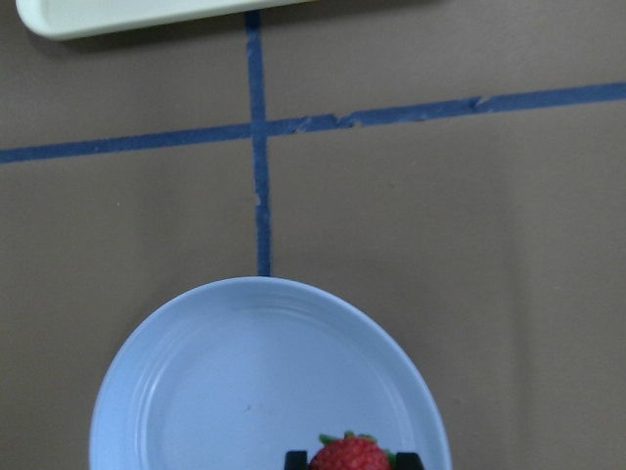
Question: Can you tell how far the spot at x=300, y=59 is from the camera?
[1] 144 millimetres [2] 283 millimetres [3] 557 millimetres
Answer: 2

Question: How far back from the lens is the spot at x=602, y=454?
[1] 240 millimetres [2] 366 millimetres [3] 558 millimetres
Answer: 1

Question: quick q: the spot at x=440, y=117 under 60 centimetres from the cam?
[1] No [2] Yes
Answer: 2

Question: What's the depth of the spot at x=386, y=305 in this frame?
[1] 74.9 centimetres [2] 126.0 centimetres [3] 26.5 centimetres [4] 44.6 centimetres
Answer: 3

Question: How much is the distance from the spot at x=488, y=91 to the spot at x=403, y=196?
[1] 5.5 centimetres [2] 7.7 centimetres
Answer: 2

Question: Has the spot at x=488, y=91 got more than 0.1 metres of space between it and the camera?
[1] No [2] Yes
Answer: 2

